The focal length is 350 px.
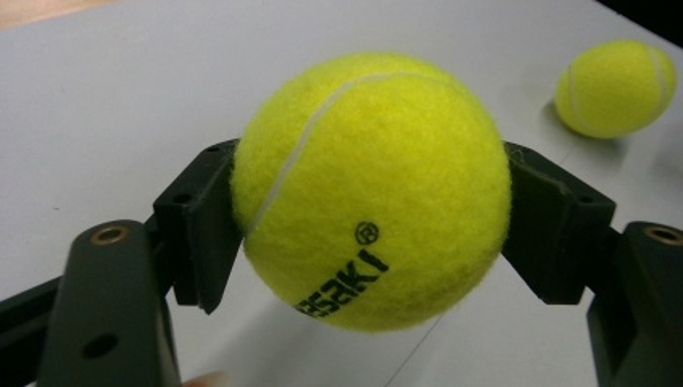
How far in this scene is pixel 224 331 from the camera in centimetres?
14.9

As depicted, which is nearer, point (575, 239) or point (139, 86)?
point (575, 239)

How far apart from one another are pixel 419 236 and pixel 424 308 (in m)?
0.020

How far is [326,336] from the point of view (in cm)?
15.6

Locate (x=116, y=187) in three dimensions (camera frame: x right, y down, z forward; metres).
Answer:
(-0.113, -0.003, 0.175)

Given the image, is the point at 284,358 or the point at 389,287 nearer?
the point at 389,287

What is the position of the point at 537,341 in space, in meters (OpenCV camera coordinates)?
(0.098, 0.074, 0.174)

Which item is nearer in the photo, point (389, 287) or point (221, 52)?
point (389, 287)

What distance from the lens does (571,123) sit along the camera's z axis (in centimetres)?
26.0

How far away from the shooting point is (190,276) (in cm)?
8.0

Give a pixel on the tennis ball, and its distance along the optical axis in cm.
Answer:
[371,189], 7.0 cm

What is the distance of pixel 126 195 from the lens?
17.3 cm

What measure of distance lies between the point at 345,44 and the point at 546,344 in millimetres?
238

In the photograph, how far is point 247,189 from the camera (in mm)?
83

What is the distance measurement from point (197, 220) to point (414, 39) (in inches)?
10.83

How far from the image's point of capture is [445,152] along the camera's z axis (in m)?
0.071

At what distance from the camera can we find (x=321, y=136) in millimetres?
71

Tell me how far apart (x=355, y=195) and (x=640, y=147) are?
320 mm
